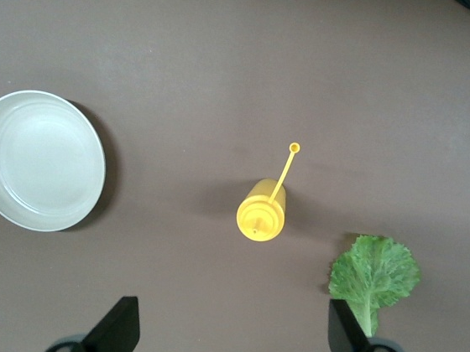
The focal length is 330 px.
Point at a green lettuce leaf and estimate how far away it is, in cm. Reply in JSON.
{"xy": [376, 274], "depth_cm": 44.4}
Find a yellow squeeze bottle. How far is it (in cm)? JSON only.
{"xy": [262, 211], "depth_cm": 30.8}
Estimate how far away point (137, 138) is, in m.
0.463
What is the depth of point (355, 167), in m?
0.442
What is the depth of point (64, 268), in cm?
50.6
